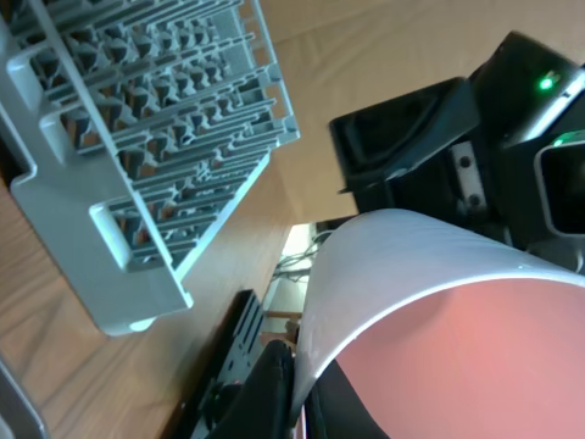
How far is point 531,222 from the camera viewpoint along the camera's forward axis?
189 mm

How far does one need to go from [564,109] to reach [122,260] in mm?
324

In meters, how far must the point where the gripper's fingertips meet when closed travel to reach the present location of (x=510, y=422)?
0.064

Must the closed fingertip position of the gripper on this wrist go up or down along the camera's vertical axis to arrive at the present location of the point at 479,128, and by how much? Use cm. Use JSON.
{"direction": "up", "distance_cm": 7.7}

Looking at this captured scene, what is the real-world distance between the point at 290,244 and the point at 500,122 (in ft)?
2.257

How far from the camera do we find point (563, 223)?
0.178 metres

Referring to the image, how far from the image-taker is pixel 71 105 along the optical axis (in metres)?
0.269

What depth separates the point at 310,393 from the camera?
0.228 ft

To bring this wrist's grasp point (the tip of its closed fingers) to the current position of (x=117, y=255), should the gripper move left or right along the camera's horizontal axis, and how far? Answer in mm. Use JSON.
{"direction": "left", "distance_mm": 141}

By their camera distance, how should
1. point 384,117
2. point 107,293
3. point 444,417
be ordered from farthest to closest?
point 107,293
point 384,117
point 444,417

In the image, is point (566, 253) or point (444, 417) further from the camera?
point (566, 253)

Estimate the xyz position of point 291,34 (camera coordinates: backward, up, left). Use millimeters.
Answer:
(-751, 351, 2)

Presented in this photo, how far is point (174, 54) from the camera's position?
43.4 centimetres

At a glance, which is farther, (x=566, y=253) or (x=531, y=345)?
(x=566, y=253)

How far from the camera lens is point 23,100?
0.877 feet

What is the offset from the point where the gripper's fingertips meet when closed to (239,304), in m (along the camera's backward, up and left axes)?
(-0.519, -0.098, 0.081)

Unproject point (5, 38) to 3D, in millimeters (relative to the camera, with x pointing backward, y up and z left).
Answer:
(-255, 118, 187)

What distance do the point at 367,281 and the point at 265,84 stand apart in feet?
2.187

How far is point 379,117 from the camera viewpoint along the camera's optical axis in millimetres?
172

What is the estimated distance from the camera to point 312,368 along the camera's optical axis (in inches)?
2.83

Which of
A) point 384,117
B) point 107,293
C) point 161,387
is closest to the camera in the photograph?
point 384,117

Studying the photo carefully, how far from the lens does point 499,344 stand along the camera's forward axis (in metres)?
0.110

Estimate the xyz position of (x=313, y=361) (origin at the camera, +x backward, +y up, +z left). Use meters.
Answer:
(-0.072, -0.026, -0.004)

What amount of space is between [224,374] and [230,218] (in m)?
0.245

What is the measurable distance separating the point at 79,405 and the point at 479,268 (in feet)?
1.209

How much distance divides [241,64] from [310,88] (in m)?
0.167
